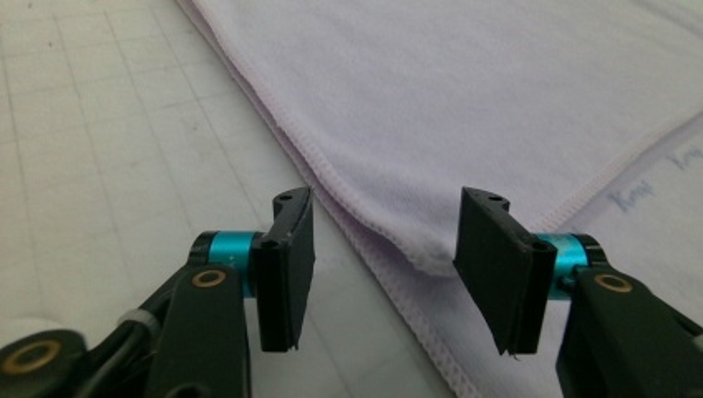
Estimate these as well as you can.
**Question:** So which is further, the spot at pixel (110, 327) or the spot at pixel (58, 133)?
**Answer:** Out of the spot at pixel (110, 327) and the spot at pixel (58, 133), the one further from the camera is the spot at pixel (58, 133).

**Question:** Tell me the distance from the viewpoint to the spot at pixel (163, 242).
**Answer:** The distance from the camera to the spot at pixel (163, 242) is 10.8 centimeters.

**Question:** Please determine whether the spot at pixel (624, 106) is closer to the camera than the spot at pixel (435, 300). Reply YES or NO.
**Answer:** NO

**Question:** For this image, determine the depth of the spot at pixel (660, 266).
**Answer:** The camera sees the spot at pixel (660, 266) at a depth of 13.5 centimeters.

